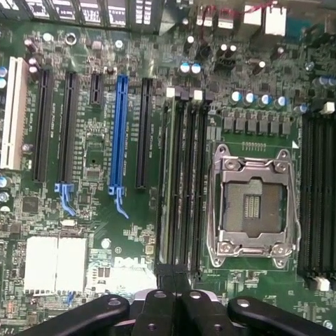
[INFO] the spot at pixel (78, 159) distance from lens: 0.22 metres
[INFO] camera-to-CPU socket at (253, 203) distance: 0.24 metres
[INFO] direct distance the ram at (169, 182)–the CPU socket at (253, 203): 0.07 metres
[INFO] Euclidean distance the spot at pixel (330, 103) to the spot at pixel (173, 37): 0.14 metres
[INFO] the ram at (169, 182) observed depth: 0.23 metres
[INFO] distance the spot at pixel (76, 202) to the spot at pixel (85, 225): 0.02 metres
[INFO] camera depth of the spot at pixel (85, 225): 0.22 metres
